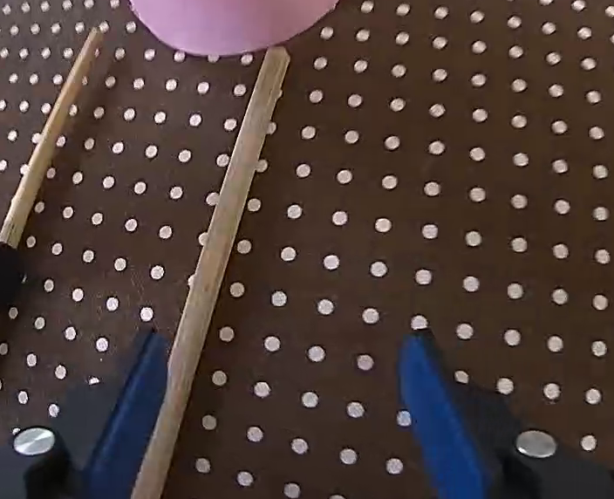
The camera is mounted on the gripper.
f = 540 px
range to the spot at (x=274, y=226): 5.3 inches
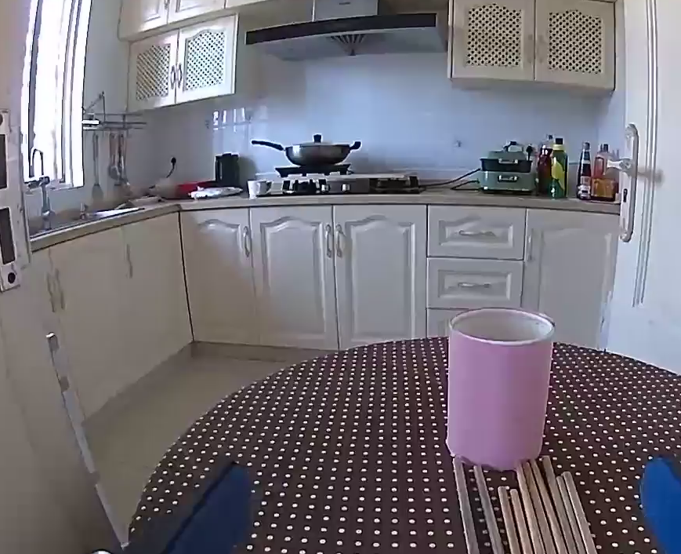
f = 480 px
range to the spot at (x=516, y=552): 8.7 inches
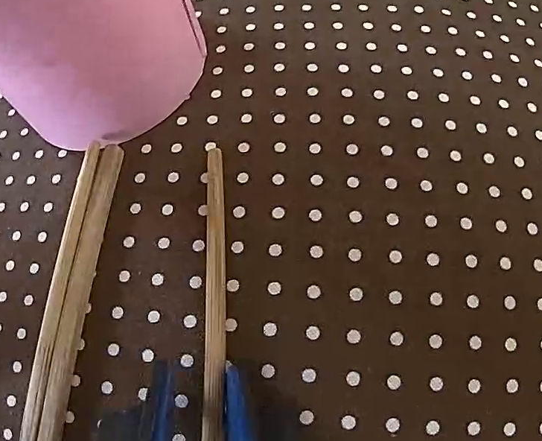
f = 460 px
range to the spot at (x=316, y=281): 5.1 inches
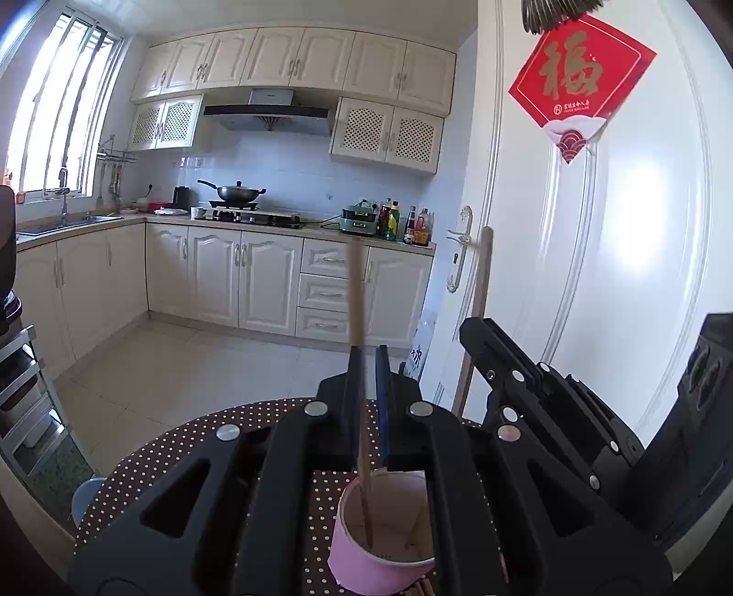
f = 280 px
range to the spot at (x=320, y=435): 2.5 inches
